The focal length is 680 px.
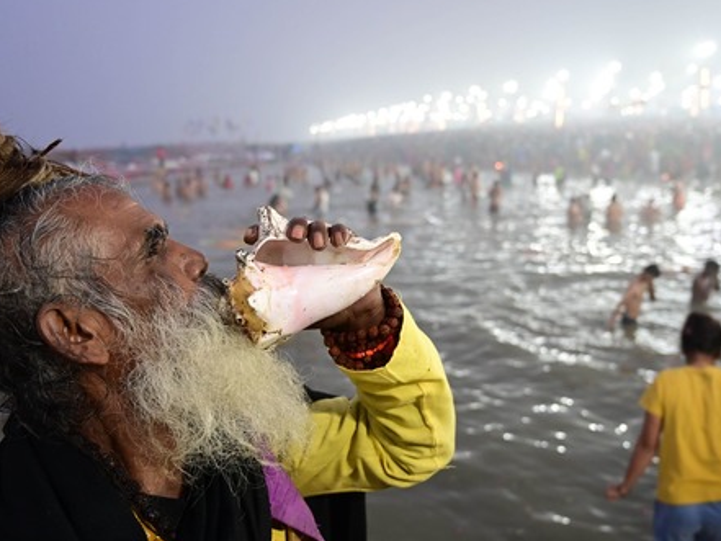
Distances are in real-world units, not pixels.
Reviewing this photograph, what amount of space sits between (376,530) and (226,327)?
383 centimetres

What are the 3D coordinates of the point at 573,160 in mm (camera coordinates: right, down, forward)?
(12255, -6299, 38784)

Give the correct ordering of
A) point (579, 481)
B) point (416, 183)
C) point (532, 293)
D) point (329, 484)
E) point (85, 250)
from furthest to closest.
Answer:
point (416, 183) → point (532, 293) → point (579, 481) → point (329, 484) → point (85, 250)

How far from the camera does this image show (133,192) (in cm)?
168

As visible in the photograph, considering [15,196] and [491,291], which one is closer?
[15,196]

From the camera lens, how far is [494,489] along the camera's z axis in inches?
207

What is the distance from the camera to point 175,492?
1587 mm

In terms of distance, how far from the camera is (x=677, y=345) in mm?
8271

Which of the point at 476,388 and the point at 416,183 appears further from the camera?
the point at 416,183

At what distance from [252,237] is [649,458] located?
9.97ft

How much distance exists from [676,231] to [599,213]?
427cm

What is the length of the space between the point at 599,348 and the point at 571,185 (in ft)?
84.6

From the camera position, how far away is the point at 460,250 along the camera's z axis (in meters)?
15.9

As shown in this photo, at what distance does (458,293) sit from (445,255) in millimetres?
3674

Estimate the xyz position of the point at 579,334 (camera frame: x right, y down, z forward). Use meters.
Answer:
(2.98, 0.87, 9.05)

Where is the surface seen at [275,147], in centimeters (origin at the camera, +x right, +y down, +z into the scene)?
(-858, -1242, 6999)

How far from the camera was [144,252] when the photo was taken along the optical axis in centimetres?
148

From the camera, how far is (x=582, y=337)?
8.89 meters

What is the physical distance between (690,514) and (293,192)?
32.8 meters

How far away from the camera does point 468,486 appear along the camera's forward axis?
532cm

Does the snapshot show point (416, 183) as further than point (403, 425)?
Yes

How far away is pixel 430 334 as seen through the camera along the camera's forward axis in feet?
30.9

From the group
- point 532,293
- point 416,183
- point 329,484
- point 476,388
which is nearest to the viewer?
point 329,484
